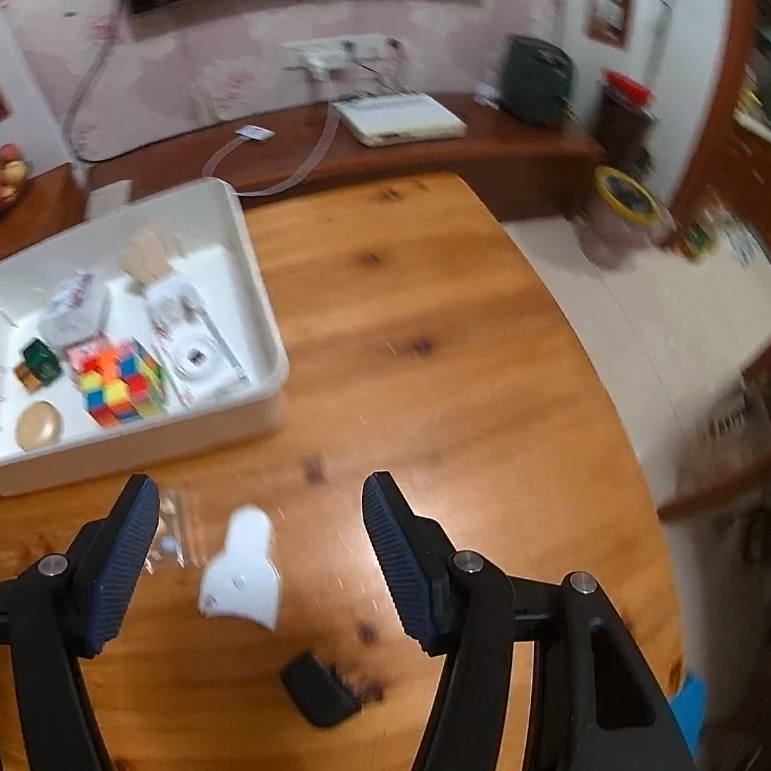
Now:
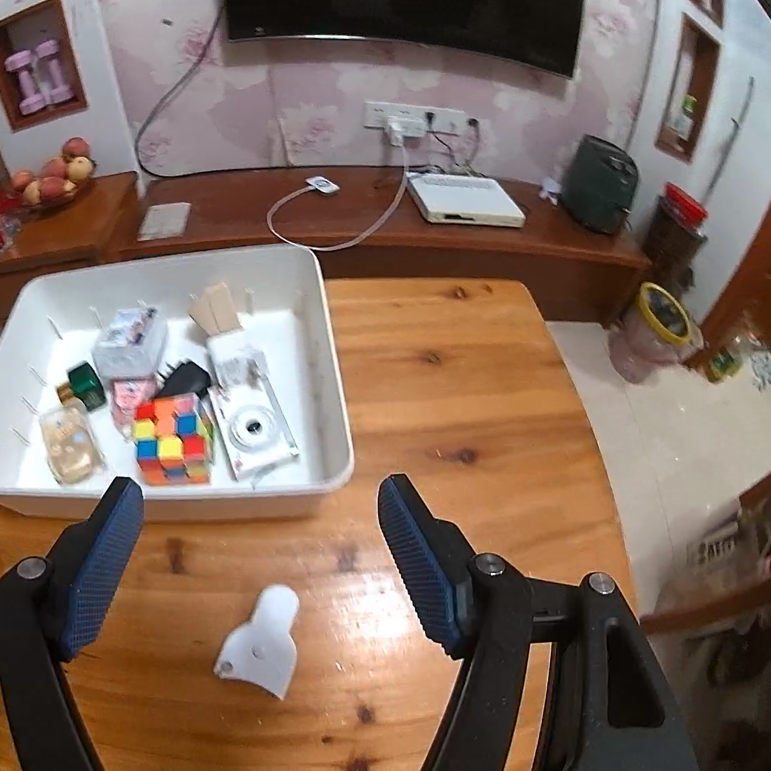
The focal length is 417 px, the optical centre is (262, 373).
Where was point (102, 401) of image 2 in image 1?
[58, 371]
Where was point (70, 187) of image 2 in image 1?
[9, 192]
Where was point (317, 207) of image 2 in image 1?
[252, 155]
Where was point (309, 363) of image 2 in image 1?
[246, 288]
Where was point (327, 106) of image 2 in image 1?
[244, 57]
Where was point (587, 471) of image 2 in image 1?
[558, 344]
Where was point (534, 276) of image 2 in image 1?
[483, 179]
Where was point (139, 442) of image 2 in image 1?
[88, 394]
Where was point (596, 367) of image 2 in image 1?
[568, 260]
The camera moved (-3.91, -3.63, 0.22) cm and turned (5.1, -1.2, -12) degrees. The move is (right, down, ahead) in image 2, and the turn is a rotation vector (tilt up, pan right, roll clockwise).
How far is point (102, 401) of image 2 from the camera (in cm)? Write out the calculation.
In image 1: (58, 371)
Lens distortion: too large to triangulate
Estimated depth: about 37.9 cm
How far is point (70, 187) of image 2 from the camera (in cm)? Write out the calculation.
In image 1: (9, 192)
Lens distortion: too large to triangulate
Estimated depth: about 94.1 cm
